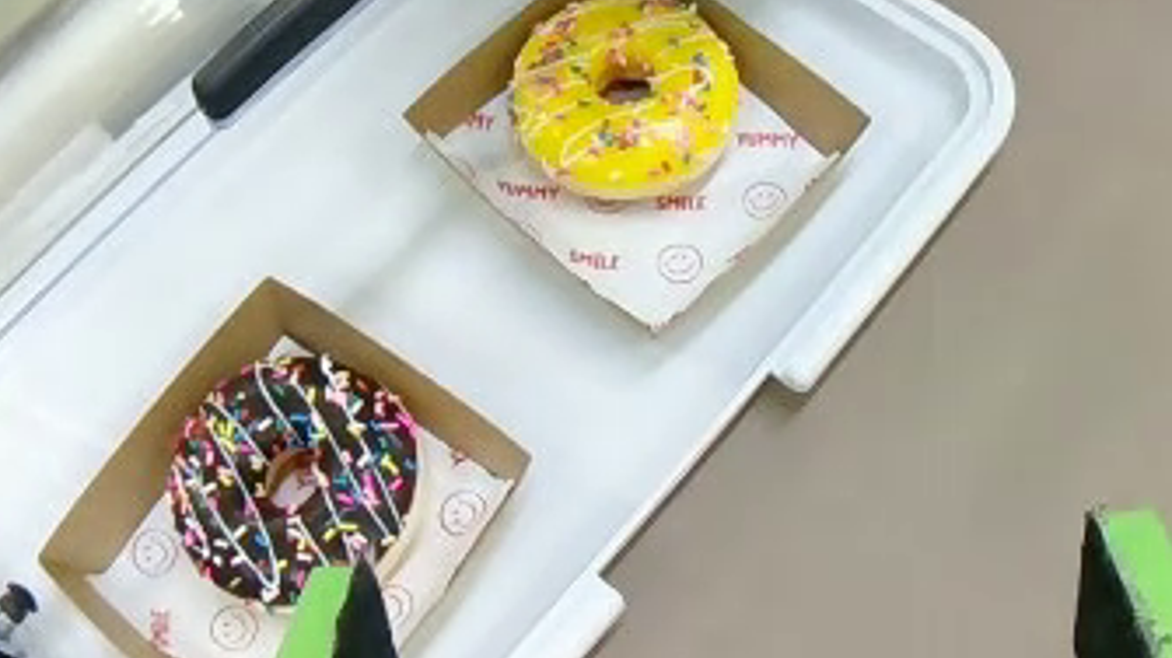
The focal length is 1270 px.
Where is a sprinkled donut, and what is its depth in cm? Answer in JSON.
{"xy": [295, 456], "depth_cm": 42.1}
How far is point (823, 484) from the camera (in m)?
0.463
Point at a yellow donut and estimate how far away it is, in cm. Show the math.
Location: (624, 82)
Edges: (512, 94), (736, 94)
Apparent size = 736 - 512 = 224 px
True size: about 9.0 cm
Distance from the camera = focal length * true size / apparent size = 1270 * 9.0 / 224 = 51.0 cm
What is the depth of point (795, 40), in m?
0.549
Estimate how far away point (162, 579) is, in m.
0.431
